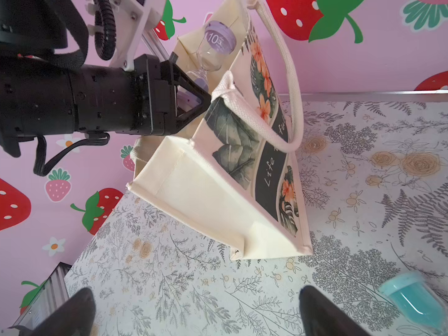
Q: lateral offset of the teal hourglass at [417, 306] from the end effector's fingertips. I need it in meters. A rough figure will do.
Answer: 0.23 m right.
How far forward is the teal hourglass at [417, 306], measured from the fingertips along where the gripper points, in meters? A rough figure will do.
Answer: 0.08 m.
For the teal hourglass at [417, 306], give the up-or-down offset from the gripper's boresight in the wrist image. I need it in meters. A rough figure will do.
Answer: 0.11 m down.
